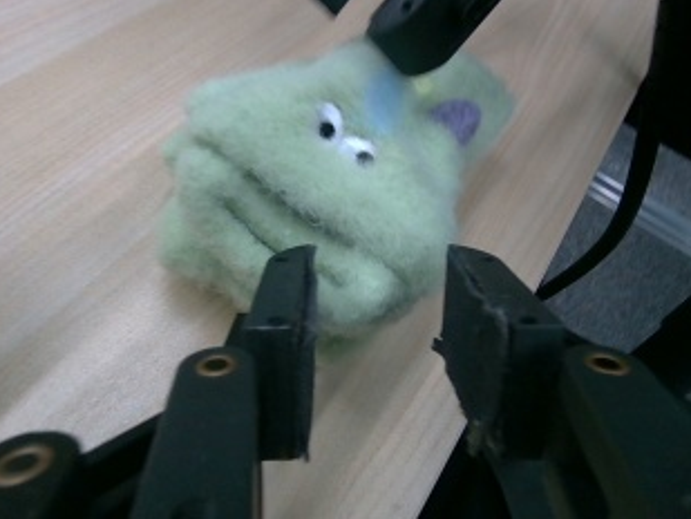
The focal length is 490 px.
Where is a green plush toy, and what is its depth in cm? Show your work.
Location: (323, 148)
Opposite edges: (189, 114), (454, 223)
Size in pixels = sqrt((454 - 189)**2 + (223 - 114)**2) = 287 px
Actual size ~ 6.8 cm
Depth = focal length * actual size / size in pixels = 490 * 6.8 / 287 = 11.6 cm
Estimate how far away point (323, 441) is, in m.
0.13
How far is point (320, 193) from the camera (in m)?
0.11
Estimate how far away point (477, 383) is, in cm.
8.2
